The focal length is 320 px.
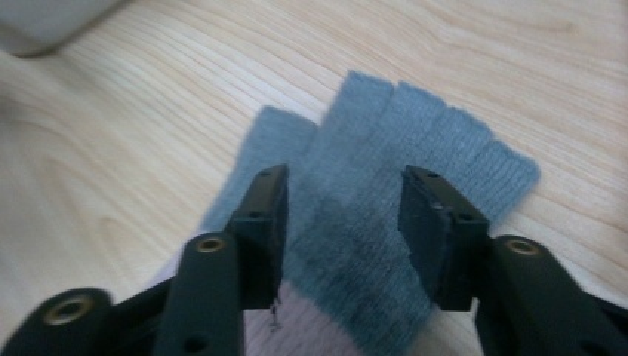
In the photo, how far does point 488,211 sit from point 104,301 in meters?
0.109

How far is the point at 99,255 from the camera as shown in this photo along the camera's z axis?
135 millimetres

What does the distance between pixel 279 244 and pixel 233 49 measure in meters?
0.144

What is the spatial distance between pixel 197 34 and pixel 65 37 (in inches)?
3.22

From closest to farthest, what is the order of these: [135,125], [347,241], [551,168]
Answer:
[347,241], [551,168], [135,125]

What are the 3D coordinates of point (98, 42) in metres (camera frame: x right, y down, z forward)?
(-0.133, -0.084, 0.198)

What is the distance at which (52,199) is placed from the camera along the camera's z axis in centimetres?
15.0

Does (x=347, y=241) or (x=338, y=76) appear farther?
(x=338, y=76)

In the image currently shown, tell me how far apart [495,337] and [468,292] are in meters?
0.012

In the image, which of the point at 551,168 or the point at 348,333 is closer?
the point at 348,333

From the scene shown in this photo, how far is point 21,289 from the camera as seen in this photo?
132 millimetres

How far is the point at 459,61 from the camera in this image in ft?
0.544

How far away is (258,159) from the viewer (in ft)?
0.451

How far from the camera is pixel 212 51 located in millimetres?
185

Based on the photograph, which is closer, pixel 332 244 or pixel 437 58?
pixel 332 244

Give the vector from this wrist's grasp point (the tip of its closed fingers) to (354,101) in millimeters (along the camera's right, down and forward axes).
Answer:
(9, -40, 30)

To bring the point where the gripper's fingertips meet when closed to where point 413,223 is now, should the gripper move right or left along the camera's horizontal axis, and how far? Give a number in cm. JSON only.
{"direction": "right", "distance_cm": 1.7}

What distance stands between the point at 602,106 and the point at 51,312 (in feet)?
0.678

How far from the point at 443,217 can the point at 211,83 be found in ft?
0.479

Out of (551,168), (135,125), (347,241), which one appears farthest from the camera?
(135,125)

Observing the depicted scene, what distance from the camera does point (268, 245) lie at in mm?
70

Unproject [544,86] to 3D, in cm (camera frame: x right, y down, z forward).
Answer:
(11.2, -4.4, 15.4)

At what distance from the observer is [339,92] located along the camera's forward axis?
0.520 ft

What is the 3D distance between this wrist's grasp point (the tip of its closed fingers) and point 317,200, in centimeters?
0.8

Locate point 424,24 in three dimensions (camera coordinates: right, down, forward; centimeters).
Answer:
(6.2, -8.6, 18.0)

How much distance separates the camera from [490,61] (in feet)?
0.538

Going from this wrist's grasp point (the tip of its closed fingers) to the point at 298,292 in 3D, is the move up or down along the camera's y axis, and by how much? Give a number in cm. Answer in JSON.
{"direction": "down", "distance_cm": 3.6}
